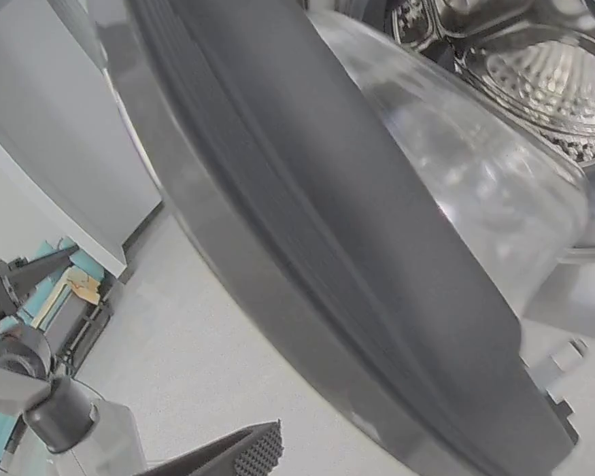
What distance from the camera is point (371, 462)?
23.62 inches

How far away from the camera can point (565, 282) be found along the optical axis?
370 mm

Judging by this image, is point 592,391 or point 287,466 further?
point 287,466

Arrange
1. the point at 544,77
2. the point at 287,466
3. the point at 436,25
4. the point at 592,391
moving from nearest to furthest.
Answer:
the point at 592,391 < the point at 544,77 < the point at 436,25 < the point at 287,466

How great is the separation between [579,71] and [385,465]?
2.500 ft

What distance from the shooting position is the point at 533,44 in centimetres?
43.4

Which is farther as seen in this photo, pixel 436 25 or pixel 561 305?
pixel 436 25

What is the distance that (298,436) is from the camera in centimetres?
77.0

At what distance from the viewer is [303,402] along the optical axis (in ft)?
2.723

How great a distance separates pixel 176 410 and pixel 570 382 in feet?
3.962

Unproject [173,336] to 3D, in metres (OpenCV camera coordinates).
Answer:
(-0.556, 0.414, 1.587)

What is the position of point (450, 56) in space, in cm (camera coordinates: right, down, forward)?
(25.0, -33.3, 55.5)

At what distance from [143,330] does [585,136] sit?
201.3cm

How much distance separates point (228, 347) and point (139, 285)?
1.322 metres

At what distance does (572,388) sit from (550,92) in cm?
49.4

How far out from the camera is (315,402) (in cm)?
80.5

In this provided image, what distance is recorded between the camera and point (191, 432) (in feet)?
3.495

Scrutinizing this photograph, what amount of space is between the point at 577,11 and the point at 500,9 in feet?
0.415

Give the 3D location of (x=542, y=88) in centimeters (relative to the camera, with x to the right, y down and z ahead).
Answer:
(37.2, -25.3, 45.0)

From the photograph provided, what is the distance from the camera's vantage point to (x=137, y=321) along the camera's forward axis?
2012 millimetres

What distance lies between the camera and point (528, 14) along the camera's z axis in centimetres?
40.6

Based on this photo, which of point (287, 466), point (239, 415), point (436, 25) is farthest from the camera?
point (239, 415)
